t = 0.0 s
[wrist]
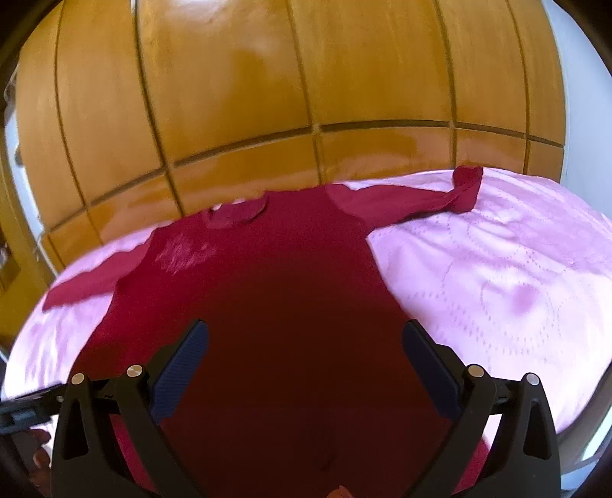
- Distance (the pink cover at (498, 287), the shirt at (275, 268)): 26 centimeters
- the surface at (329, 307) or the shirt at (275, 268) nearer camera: the surface at (329, 307)
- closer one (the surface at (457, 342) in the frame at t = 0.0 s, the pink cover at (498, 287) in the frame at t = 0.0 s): the surface at (457, 342) in the frame at t = 0.0 s
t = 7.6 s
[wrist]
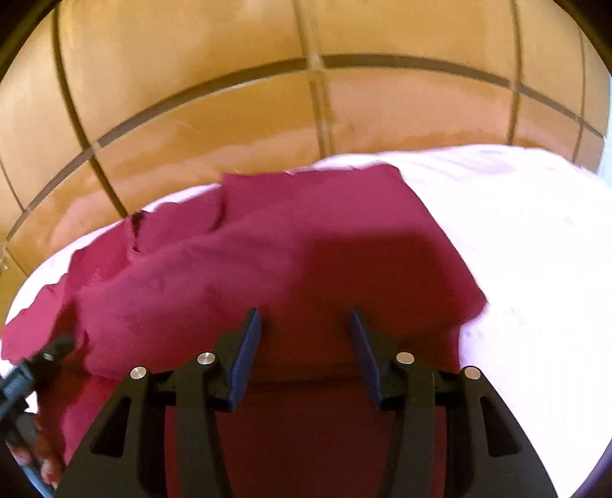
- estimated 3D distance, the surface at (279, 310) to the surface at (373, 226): 8 centimeters
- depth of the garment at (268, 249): 15 centimeters
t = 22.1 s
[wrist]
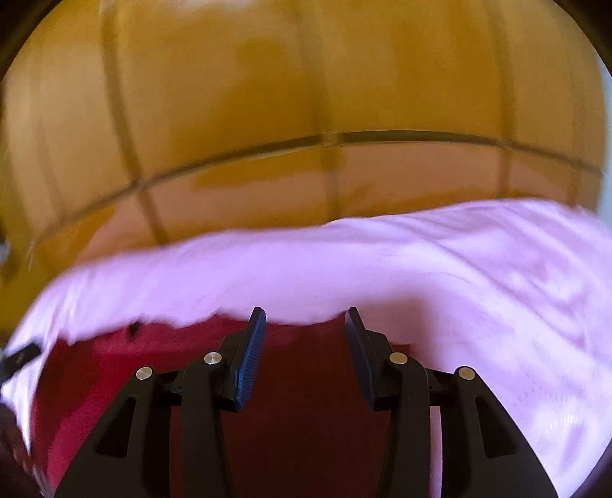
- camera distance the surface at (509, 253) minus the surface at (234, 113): -8 centimeters
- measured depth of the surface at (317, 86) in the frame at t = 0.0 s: 42 centimeters
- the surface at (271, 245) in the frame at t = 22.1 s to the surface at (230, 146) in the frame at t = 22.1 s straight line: 19 centimeters
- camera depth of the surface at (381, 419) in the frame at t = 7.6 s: 8 centimeters
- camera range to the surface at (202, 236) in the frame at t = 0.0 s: 39 centimeters
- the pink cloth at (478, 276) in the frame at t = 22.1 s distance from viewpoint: 22 centimeters
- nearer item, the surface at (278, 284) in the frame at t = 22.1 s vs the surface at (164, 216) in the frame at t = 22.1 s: the surface at (278, 284) in the frame at t = 22.1 s
